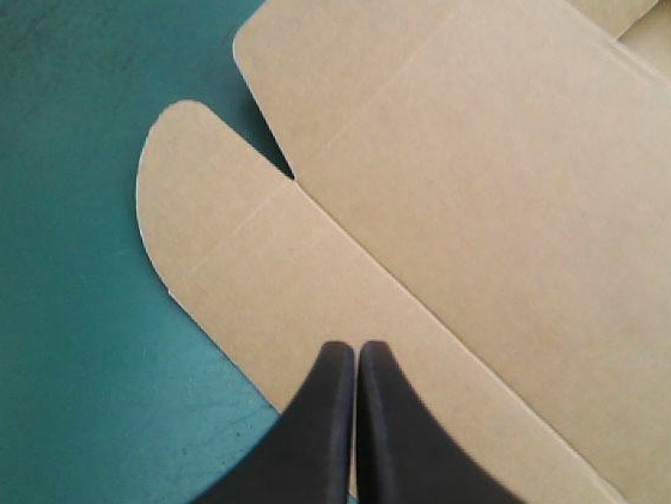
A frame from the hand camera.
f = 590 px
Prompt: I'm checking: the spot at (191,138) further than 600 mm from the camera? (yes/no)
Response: No.

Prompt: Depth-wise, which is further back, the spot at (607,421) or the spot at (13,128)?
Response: The spot at (13,128).

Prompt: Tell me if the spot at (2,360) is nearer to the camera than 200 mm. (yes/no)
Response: No.

